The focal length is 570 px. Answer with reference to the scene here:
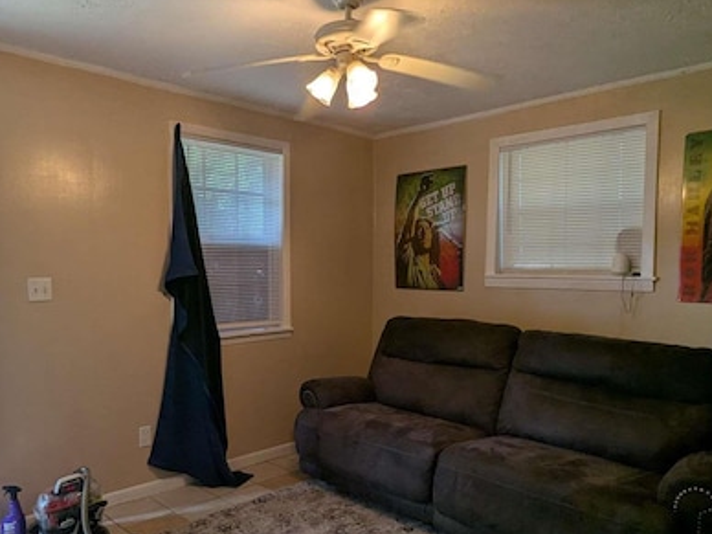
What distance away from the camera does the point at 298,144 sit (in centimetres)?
409

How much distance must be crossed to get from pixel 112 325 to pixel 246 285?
1.03 metres

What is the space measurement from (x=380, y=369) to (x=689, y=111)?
7.26ft

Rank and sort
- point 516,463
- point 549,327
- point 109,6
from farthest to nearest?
1. point 549,327
2. point 516,463
3. point 109,6

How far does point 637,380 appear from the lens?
9.81 ft

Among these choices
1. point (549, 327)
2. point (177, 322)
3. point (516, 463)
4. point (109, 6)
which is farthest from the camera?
point (549, 327)

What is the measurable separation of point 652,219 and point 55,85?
3.28 metres

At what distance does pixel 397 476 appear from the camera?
9.66 ft

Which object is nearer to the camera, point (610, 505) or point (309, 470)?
point (610, 505)

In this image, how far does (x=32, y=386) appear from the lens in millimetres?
2622

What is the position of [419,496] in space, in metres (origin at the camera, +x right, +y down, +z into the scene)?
(0.30, 1.15, 2.88)

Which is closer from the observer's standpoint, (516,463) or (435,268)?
(516,463)

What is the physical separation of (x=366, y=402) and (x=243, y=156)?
1.80 meters

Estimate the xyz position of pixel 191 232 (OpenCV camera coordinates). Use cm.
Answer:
(-97, -20, 326)

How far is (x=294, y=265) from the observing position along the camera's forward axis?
405cm

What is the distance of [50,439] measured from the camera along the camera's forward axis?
2694 mm

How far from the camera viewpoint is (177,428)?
3203 mm

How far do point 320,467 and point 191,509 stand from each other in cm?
78

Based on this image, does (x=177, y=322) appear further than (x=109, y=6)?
Yes

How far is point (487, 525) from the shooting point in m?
2.61

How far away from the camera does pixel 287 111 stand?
155 inches

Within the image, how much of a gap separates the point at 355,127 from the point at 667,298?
7.64 ft

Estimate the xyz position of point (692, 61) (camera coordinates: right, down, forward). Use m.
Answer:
(1.67, -1.03, 3.29)
